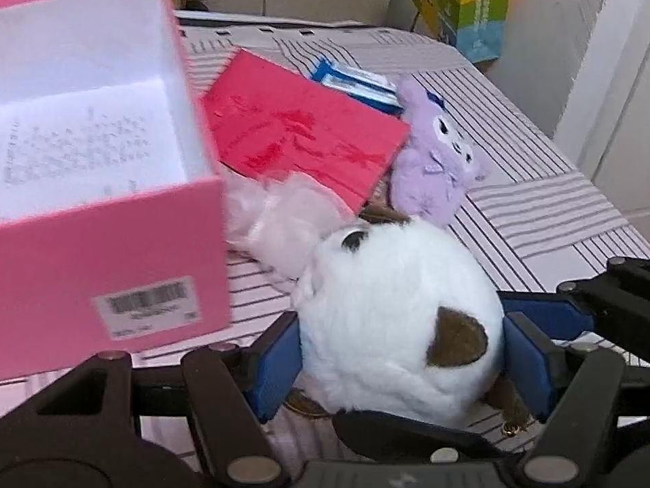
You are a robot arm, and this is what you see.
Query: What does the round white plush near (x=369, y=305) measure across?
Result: 6 cm.
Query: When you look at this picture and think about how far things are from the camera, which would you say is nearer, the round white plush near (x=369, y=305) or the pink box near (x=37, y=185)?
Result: The round white plush.
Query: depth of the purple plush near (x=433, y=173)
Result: 35 cm.
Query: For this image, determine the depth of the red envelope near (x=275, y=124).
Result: 37 cm.
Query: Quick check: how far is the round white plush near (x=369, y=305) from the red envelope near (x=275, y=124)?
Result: 26 cm.
